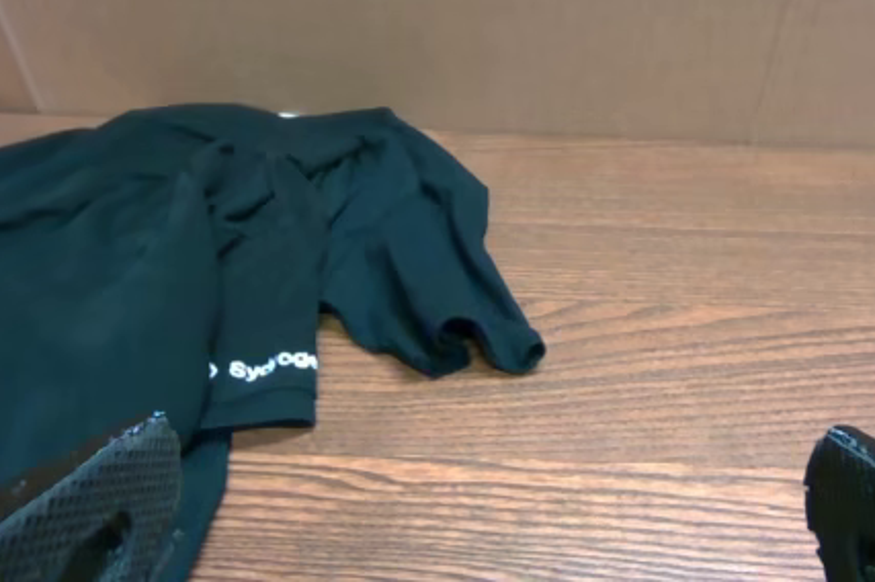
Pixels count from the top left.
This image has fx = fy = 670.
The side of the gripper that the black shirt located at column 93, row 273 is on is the left.
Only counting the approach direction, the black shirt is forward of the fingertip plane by 246 mm.
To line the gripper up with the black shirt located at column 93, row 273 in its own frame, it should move 225 mm left and 119 mm down.
